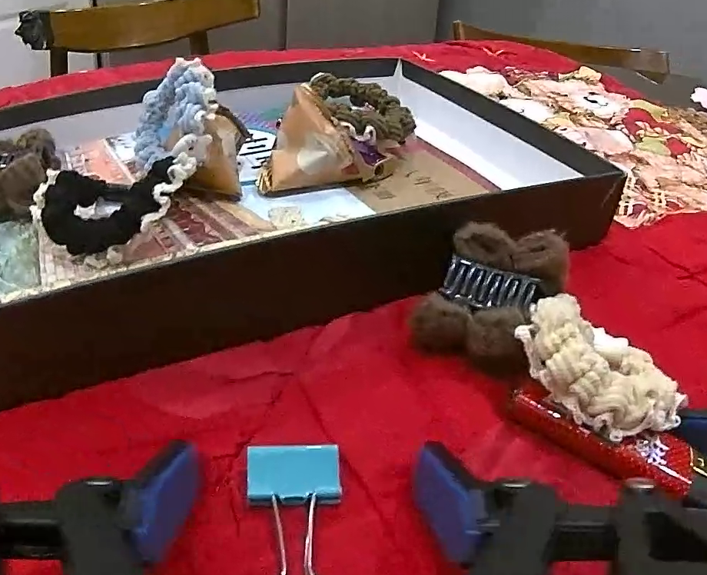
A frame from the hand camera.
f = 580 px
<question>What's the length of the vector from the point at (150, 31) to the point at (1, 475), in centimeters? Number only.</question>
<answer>101.1</answer>
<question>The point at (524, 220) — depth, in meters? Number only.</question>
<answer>0.243</answer>
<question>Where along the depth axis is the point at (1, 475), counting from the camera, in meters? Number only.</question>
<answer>0.145</answer>
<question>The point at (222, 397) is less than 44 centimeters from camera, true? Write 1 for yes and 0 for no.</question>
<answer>1</answer>
